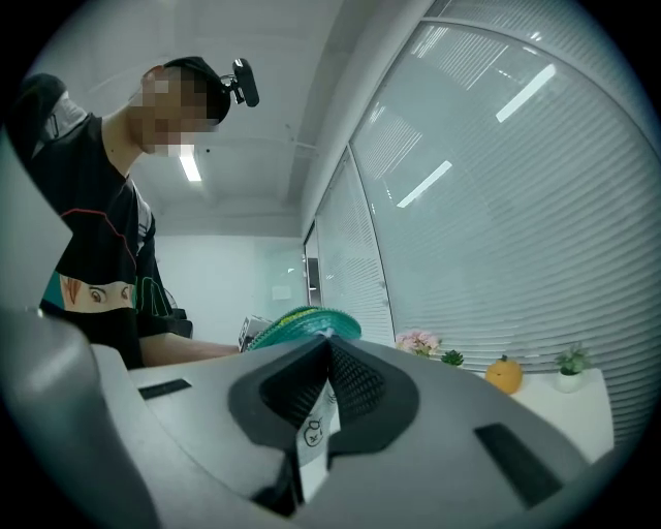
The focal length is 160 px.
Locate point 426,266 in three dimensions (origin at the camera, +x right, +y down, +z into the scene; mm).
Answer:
(367, 17, 558)

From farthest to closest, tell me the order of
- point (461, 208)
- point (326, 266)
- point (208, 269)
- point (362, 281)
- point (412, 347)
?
point (208, 269) → point (326, 266) → point (362, 281) → point (412, 347) → point (461, 208)

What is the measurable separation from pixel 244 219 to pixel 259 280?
48.24 inches

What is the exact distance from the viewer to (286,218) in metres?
2.988

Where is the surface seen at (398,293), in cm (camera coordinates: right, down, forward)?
(31.0, 15.2, 69.5)

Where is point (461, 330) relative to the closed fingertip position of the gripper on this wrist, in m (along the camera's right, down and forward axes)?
(0.429, 0.171, 0.294)

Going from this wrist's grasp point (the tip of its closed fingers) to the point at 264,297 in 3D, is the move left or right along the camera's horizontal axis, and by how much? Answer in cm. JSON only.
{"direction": "left", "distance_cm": 106.2}

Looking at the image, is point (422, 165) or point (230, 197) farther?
point (230, 197)

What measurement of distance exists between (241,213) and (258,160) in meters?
1.057

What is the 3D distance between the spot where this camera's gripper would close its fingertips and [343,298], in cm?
116.2

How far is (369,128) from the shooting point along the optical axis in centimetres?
88.9

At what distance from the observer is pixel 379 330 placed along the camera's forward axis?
31.05 inches

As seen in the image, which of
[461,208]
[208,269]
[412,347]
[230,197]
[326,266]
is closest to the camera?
[461,208]

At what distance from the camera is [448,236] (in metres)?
0.467

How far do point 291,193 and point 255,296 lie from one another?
207.8 centimetres

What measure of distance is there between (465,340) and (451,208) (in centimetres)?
44.6

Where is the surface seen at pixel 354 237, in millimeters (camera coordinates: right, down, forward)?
(160, -176, 1095)

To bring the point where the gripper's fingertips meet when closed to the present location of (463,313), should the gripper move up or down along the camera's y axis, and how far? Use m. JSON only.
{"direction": "down", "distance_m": 0.114}

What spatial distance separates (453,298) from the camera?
17.35 inches

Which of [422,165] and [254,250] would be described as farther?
[254,250]

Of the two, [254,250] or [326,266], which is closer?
[326,266]

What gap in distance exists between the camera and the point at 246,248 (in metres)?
2.496

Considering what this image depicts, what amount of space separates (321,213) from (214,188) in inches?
89.09

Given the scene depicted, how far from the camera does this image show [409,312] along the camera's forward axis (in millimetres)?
619

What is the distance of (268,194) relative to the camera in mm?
2854

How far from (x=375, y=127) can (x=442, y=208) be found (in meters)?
0.775

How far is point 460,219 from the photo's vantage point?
1.390 feet
